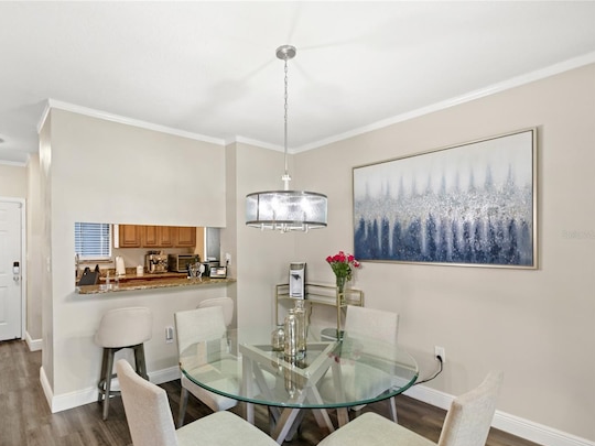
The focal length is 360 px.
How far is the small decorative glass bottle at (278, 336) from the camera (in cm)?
230.4
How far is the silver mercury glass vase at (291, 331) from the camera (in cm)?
221.9
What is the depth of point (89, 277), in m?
3.35
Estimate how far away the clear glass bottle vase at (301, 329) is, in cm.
227.5
